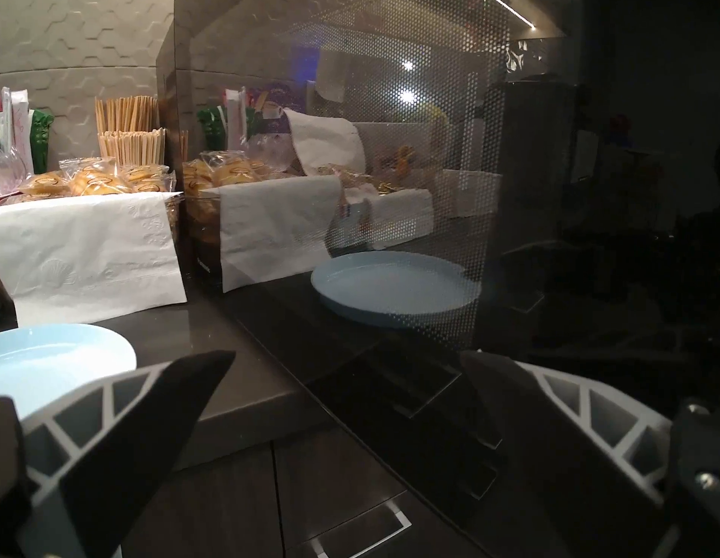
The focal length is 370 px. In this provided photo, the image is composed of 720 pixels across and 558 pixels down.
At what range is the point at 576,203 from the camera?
0.336ft

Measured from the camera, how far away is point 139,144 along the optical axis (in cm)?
48.8

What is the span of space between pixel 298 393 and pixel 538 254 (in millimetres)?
200

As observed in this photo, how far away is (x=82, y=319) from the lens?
0.324 m

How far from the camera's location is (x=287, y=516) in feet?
1.030

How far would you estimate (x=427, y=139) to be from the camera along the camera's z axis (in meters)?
0.133

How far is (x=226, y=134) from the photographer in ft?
0.871

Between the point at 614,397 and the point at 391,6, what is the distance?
14.8 centimetres

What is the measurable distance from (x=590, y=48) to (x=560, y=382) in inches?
3.46

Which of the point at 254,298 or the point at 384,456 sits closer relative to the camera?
the point at 384,456

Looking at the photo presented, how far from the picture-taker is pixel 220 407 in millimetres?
240

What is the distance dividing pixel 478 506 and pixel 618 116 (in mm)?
148

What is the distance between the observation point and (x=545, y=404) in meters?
0.076

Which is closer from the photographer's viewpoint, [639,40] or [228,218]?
[639,40]

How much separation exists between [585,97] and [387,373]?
13.4 centimetres

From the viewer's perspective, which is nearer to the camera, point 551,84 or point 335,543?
point 551,84

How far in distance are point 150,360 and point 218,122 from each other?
7.82 inches

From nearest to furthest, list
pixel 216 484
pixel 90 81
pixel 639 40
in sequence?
pixel 639 40, pixel 216 484, pixel 90 81

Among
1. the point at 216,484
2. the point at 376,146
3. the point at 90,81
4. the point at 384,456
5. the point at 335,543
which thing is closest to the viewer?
the point at 376,146

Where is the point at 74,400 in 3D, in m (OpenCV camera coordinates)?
(-0.058, 0.025, 0.067)

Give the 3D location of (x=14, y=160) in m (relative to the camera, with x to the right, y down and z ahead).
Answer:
(-0.491, -0.164, 0.422)

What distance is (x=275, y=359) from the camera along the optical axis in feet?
0.959

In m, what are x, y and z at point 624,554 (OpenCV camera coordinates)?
(0.046, 0.048, 0.052)
